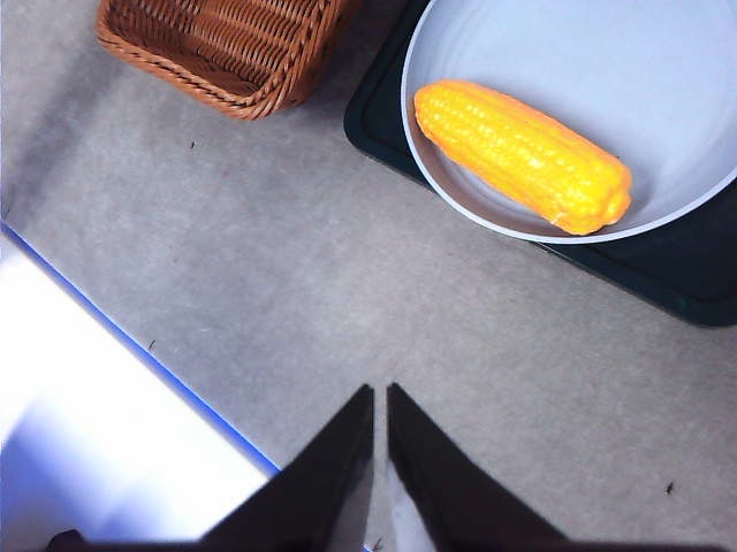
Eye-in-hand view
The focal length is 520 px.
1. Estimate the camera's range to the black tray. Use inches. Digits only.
10.7
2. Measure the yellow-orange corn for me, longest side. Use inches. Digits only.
5.3
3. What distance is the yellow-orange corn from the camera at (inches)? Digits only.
10.4
